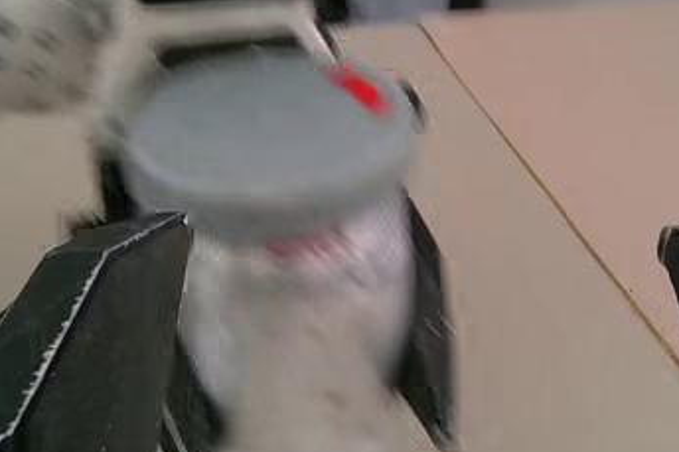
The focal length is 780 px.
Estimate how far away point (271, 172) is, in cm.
11.8
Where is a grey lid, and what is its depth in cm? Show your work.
Location: (251, 145)
Edges: (127, 146), (411, 146)
Size in pixels = 411 − 127 = 284 px
Real size ≈ 4.6 cm
Depth = focal length × real size / size in pixels = 780 × 4.6 / 284 = 12.6 cm
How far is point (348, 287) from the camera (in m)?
0.125
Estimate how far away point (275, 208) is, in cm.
11.4
